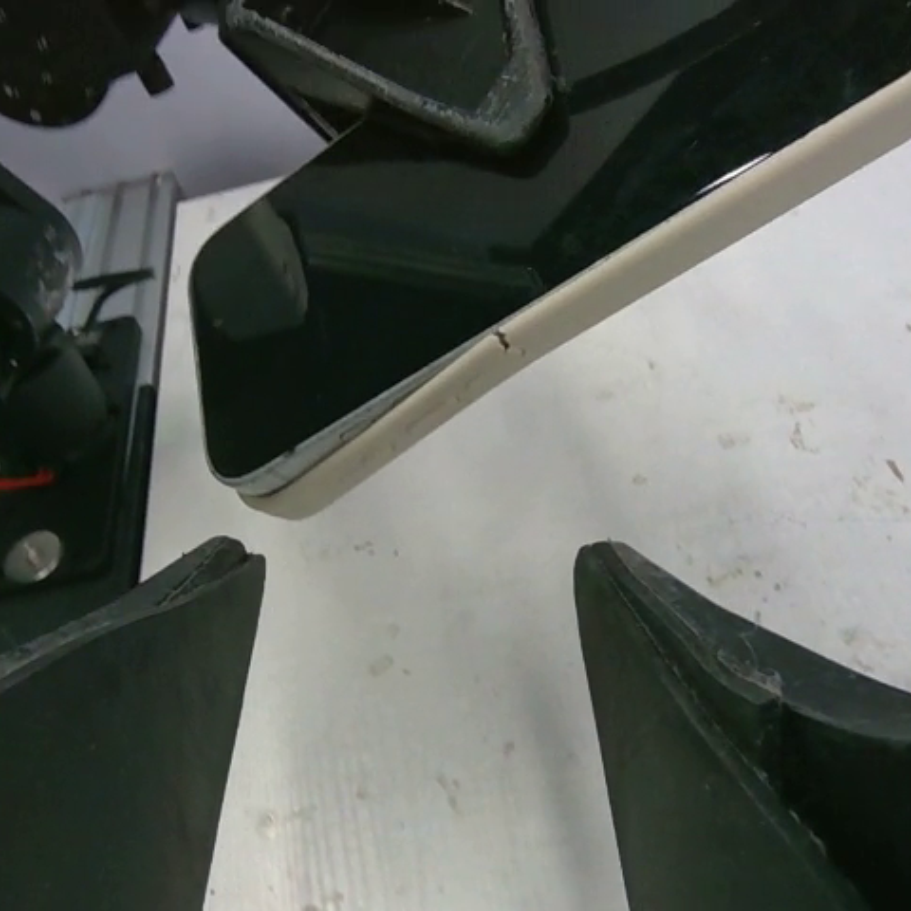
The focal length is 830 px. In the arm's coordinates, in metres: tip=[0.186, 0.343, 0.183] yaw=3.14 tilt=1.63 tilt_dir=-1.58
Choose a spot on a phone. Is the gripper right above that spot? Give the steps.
Phone: at (418, 264)
Spot straight below the gripper: (508, 866)
Offset right in the picture ≈ 0.006 m (as if seen from straight overhead; perspective puts the point's pixel left of the landing spot)
Offset up in the picture ≈ 0.040 m
Picture right, in the arm's axes = (cos(yaw), sin(yaw)) = (cos(3.14), sin(3.14)) = (-1.000, 0.002)
Picture up, in the arm's axes = (-sin(yaw), cos(yaw)) = (-0.002, -1.000)
Move = offset right × picture right + offset up × picture up = 0.006 × (-1.000, 0.002) + 0.040 × (-0.002, -1.000) = (-0.006, -0.040) m
New position = tip + move = (0.186, 0.343) + (-0.006, -0.040) = (0.180, 0.303) m
Distance to move = √((-0.006)² + (-0.040)²) = 0.040 m
Lined up (within 0.02 m)? 0.040 ≥ 0.02, so no
